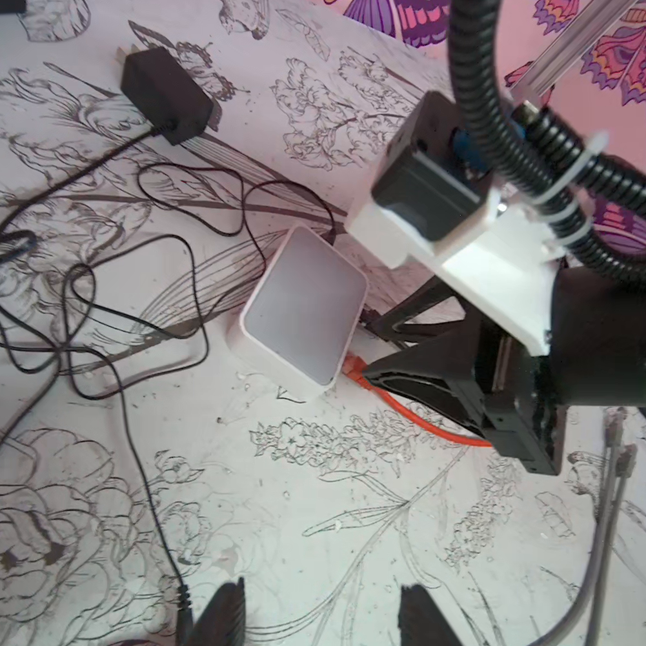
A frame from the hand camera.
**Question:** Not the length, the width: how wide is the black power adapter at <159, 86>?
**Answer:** 1.6 in

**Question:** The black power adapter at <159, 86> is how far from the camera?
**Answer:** 11.0 in

